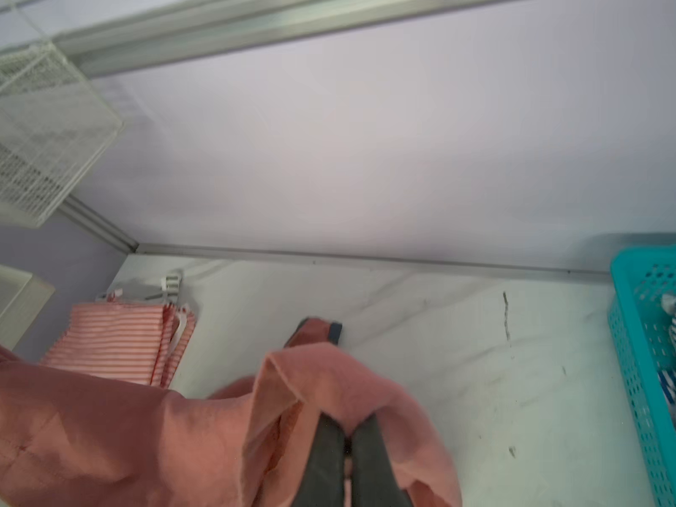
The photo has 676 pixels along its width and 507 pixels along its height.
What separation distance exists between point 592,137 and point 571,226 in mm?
140

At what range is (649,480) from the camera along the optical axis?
0.307m

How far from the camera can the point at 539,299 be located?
42.2 cm

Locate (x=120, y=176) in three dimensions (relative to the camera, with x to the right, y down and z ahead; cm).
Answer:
(-38.3, -12.8, 50.8)

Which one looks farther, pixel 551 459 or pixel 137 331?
pixel 137 331

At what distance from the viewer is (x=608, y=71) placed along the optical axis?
216mm

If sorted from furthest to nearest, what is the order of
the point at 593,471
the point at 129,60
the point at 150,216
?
the point at 150,216
the point at 593,471
the point at 129,60

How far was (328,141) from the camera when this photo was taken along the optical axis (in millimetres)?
338

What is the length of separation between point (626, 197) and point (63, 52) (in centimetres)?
62.2

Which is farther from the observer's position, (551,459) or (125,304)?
(125,304)

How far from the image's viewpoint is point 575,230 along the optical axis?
0.371 m

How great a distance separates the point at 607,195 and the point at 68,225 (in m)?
0.940

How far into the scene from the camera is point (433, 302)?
18.18 inches

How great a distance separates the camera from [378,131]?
31.1cm

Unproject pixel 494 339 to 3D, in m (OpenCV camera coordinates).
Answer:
(0.228, 0.116, 0.414)

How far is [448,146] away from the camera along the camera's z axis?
30.8 centimetres

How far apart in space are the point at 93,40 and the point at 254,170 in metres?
0.199

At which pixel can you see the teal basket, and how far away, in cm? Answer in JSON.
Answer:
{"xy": [633, 333], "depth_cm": 28.6}
